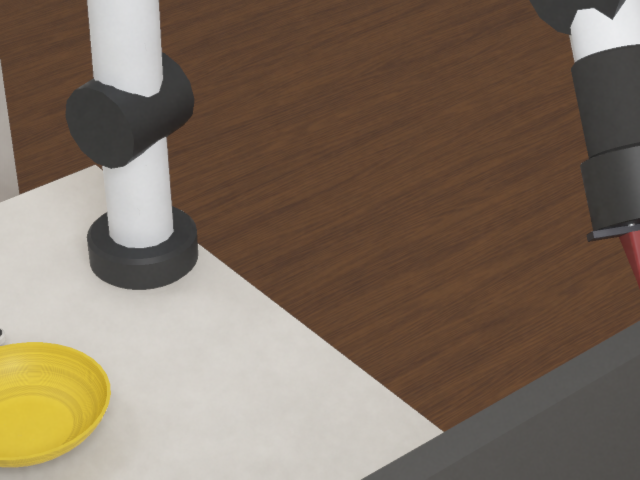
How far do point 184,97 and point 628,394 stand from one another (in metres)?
0.654

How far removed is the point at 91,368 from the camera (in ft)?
4.368

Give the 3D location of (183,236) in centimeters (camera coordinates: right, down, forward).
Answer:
(-12.6, -0.3, 148.1)

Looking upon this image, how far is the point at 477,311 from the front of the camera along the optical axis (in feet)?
9.572

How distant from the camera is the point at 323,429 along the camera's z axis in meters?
1.310

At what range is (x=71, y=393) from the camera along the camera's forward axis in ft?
4.385

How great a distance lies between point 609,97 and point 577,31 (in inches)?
2.38

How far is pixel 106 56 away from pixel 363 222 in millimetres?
1827

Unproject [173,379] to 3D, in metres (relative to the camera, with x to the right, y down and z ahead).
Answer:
(-0.125, 0.119, 1.365)

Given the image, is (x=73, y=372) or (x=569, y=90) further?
(x=569, y=90)

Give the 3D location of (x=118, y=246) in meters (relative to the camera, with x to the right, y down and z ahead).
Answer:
(-0.185, 0.006, 1.469)

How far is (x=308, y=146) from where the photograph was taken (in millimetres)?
3401

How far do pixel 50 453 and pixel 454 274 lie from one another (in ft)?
6.017

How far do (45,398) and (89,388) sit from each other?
42 mm

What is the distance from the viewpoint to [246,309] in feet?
4.742

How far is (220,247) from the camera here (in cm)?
309.5

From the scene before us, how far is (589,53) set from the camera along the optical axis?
1196mm

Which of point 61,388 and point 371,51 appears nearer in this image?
point 61,388

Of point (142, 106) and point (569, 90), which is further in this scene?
point (569, 90)

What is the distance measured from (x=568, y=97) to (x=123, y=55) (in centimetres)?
232.7

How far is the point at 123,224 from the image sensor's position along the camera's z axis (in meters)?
1.454
